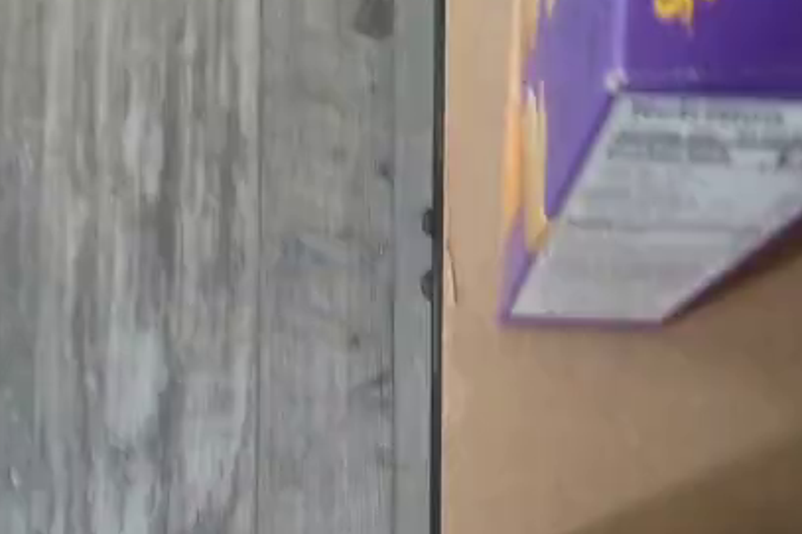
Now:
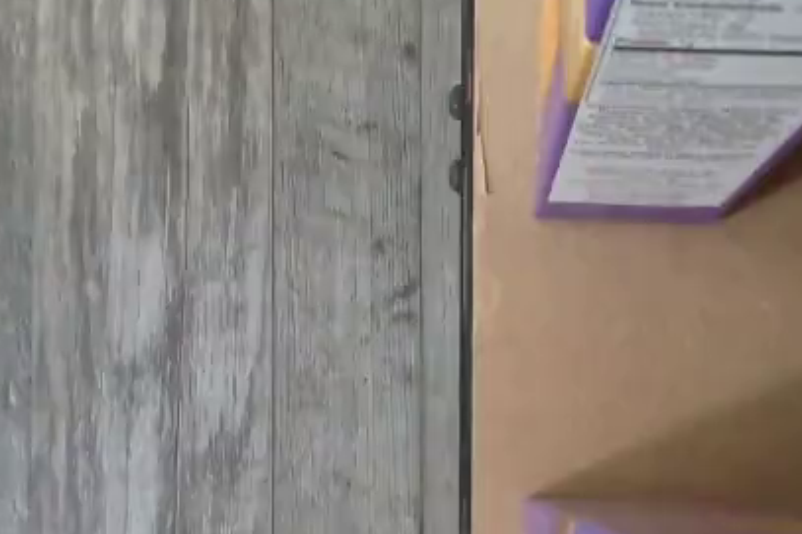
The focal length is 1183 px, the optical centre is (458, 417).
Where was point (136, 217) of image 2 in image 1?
[133, 315]
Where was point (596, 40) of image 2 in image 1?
[552, 217]
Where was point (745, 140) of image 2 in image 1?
[677, 276]
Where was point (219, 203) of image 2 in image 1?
[209, 303]
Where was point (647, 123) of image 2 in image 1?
[594, 264]
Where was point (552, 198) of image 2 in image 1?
[513, 313]
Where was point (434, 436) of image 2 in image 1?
[404, 513]
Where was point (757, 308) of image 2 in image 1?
[692, 406]
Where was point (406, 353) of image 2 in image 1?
[379, 436]
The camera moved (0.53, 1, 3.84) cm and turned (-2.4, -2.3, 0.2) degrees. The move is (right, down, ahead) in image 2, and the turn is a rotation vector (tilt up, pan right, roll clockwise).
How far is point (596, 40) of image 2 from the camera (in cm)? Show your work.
Match in image 1: (552, 217)
Lens distortion: small
Corrected for the turn = (552, 217) rotated by (2.4, 2.3, -0.2) degrees = (600, 164)
Parallax in y = 164 - 40 = 124 px
Pixels from centre = 164 - 417 = -253 px
Depth = (focal length * move down - pixels from centre * move ahead) / parallax = (1183 * 1 - (-253) * 3.84) / 124 = (1183 - (-971.52)) / 124 = 2154.52 / 124 = 17.4 cm
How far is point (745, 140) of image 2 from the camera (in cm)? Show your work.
Match in image 1: (677, 276)
Lens distortion: small
Corrected for the turn = (677, 276) rotated by (2.4, 2.3, -0.2) degrees = (727, 223)
Parallax in y = 223 - 140 = 83 px
Pixels from centre = 223 - 417 = -194 px
Depth = (focal length * move down - pixels from centre * move ahead) / parallax = (1183 * 1 - (-194) * 3.84) / 83 = (1183 - (-744.96)) / 83 = 1927.96 / 83 = 23.2 cm
